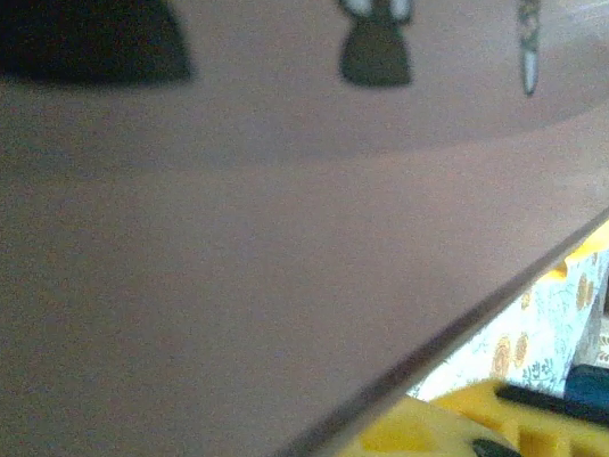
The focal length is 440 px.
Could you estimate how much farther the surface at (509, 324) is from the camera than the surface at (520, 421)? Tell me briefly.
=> By about 19.9cm.
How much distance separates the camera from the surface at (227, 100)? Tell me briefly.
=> Roughly 6.1cm.
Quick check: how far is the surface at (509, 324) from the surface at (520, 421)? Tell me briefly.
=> Roughly 21.8cm.
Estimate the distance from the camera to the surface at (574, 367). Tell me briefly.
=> That's 45.8cm.
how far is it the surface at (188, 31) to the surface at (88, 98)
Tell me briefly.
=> Close to 1.8cm.
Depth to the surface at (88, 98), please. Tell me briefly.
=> Roughly 5.2cm.
